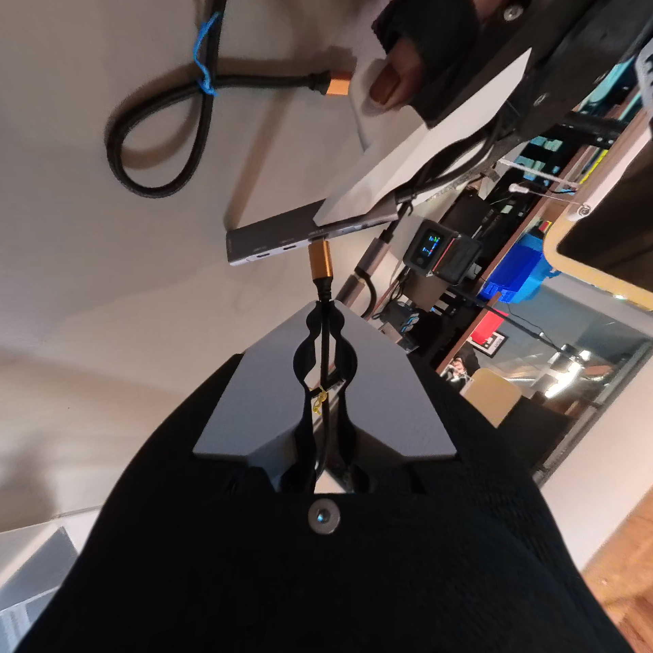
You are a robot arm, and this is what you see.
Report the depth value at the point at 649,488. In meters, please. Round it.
2.72
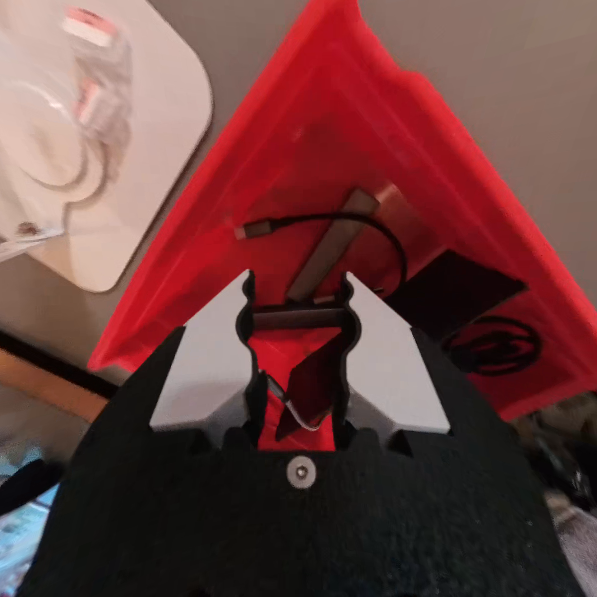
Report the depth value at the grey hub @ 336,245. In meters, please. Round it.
0.20
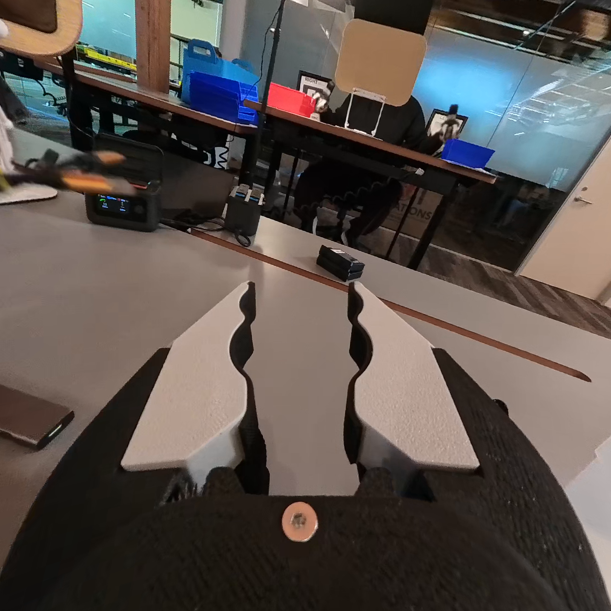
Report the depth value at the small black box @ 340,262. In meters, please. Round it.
0.41
